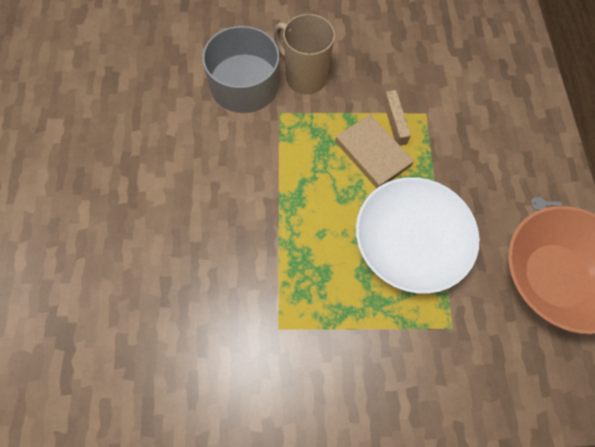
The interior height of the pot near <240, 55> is 6.1 cm.
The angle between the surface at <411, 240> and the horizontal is 0 deg.
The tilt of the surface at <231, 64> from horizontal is 0 deg.
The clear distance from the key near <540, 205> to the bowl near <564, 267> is 4.1 cm.
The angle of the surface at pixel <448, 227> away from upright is 62 deg.
